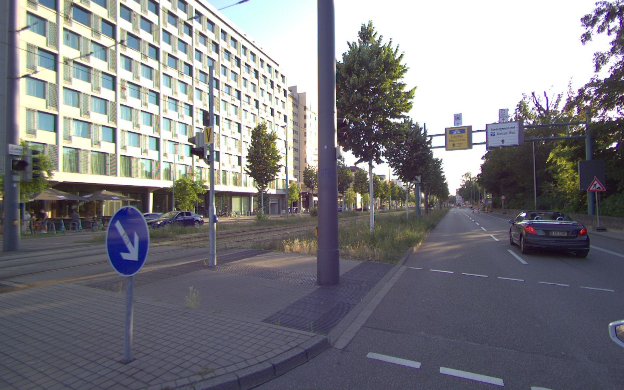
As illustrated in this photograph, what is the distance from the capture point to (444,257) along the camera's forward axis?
31.0ft

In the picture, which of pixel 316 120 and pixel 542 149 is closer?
pixel 316 120

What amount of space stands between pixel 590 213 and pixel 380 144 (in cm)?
1603

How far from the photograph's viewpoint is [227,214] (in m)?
51.8

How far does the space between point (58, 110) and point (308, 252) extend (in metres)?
33.6

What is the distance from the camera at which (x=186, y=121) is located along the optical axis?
45677mm

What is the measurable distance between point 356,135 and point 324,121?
5407 mm

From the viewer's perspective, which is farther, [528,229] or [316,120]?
[528,229]

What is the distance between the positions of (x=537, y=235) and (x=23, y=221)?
100 ft

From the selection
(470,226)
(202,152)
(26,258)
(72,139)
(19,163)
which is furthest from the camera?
(72,139)

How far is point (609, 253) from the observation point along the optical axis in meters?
10.2

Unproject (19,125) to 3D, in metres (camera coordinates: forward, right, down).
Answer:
(27.82, -25.59, -6.03)

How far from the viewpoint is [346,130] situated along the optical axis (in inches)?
433

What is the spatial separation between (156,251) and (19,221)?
21.2 meters

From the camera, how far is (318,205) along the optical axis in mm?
6087

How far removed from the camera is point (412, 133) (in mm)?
19856

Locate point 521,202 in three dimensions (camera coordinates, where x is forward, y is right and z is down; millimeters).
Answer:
(44281, 28662, 637)

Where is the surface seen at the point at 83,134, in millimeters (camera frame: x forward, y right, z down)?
(32903, -23804, -6205)

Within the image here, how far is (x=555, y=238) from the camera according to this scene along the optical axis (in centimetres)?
939

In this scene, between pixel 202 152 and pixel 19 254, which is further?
pixel 19 254

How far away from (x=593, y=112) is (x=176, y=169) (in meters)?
44.3

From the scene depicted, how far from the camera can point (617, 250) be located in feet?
35.7

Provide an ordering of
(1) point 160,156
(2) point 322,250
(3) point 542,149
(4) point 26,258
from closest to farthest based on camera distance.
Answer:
1. (2) point 322,250
2. (4) point 26,258
3. (3) point 542,149
4. (1) point 160,156
